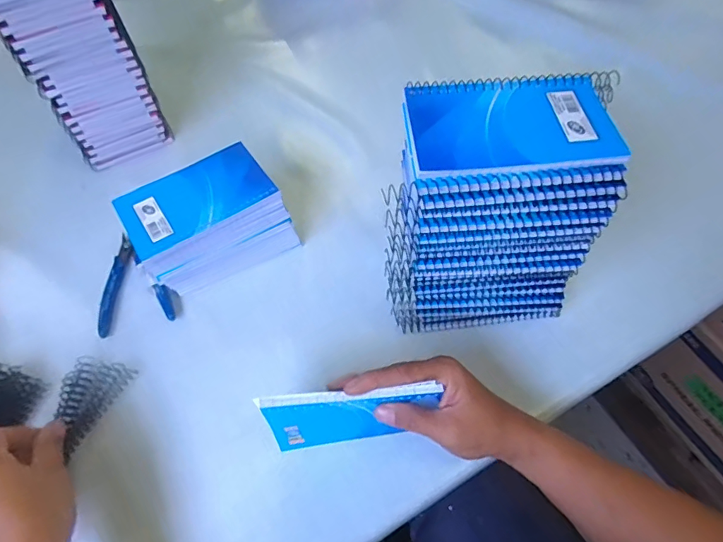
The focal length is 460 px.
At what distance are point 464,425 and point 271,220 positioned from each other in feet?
0.814

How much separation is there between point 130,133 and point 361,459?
44.2 cm

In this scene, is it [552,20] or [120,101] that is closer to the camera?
[120,101]

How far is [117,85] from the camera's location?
487 millimetres

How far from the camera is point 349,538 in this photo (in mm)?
356

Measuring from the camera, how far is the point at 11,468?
0.301m

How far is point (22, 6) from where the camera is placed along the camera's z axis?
1.307 ft

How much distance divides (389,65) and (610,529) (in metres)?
0.622

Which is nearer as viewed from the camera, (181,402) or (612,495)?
(612,495)

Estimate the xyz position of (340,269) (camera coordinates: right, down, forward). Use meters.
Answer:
(-0.021, -0.001, 0.467)

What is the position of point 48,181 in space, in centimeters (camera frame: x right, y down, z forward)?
(-37.7, -10.8, 55.5)

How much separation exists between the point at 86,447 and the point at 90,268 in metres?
0.192

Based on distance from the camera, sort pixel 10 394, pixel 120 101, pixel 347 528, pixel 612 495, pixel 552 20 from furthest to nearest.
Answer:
pixel 552 20 > pixel 120 101 > pixel 10 394 > pixel 347 528 > pixel 612 495

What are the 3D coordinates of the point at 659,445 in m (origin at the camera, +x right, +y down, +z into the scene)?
(0.672, 0.395, 1.041)

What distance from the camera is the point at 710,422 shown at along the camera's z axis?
877 mm

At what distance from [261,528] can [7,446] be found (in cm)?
19.3

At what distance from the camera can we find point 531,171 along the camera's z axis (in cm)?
28.8

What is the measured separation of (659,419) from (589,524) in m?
0.840

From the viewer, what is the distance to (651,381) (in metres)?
0.970

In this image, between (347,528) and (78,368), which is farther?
(78,368)

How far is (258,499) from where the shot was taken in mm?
367

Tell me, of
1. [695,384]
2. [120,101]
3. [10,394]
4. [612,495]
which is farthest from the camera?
[695,384]

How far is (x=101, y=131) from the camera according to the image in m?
0.518
